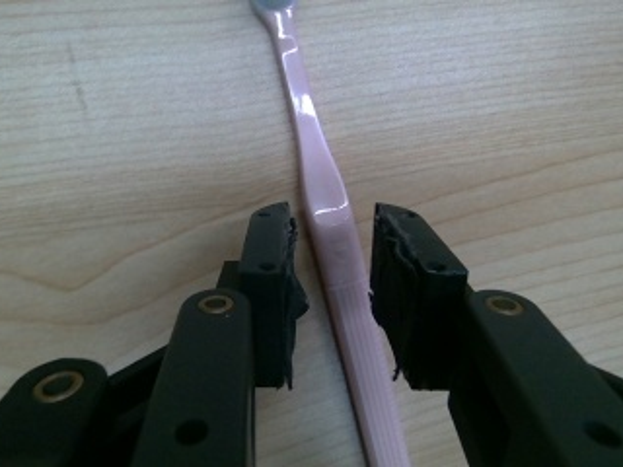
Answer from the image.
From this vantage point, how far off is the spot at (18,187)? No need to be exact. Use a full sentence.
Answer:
The estimated depth of the spot at (18,187) from the camera is 10cm.
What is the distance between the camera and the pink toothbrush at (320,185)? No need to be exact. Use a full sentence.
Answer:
Relative to the camera, the pink toothbrush at (320,185) sits at a depth of 12cm.
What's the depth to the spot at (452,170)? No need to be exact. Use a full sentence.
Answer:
From the lens, the spot at (452,170) is about 13cm away.
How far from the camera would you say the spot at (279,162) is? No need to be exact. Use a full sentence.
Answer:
In this image, the depth of the spot at (279,162) is roughly 12cm.
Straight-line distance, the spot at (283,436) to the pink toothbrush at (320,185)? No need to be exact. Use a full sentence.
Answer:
Measured point to point, the spot at (283,436) and the pink toothbrush at (320,185) are 8cm apart.
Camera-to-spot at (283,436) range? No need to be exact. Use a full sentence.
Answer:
In this image, the depth of the spot at (283,436) is roughly 13cm.
